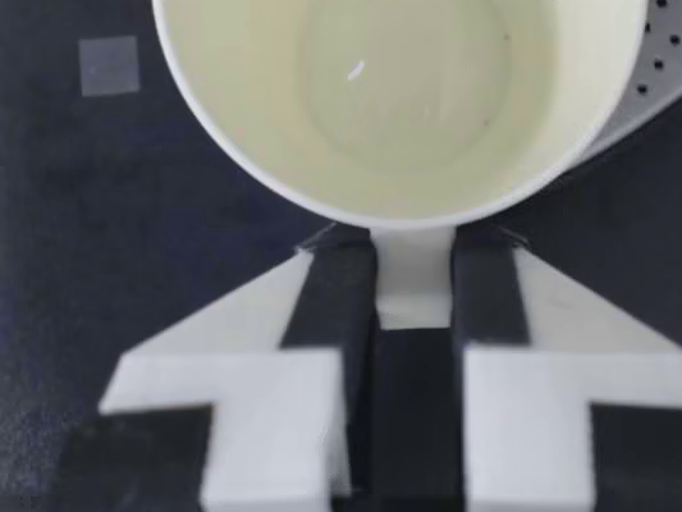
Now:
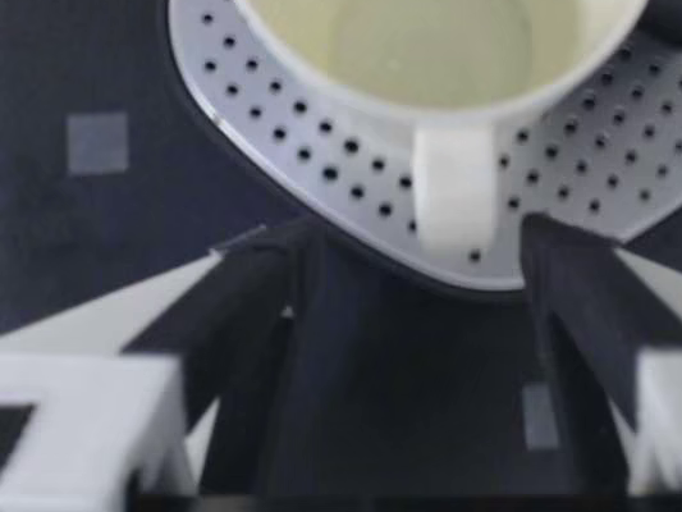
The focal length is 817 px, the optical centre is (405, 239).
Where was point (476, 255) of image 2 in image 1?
hidden
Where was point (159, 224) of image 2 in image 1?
[171, 143]
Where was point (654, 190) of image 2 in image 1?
[651, 83]
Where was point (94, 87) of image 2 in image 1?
[102, 13]
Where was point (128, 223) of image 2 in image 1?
[141, 143]
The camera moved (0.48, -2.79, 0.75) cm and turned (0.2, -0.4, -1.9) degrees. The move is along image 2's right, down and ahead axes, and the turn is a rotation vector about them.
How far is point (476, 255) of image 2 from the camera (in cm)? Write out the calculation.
Match in image 1: hidden, so can't triangulate
Estimated depth ≈ 22.3 cm
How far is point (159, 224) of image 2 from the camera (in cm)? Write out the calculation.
Match in image 1: (171, 143)
Lens distortion: small
With the camera's turn undone = (171, 143) rotated by (-0.2, 0.4, 1.9) degrees = (181, 138)
Disparity in y = 138 - 224 = -86 px
Pixels from centre = 138 - 239 = -101 px
Depth = (focal length × move down - pixels from centre × move ahead) / disparity = (817 × (-2.79) - (-101) × 0.75) / (-86) = (-2279.43 - (-75.75)) / (-86) = -2203.68 / (-86) = 25.6 cm
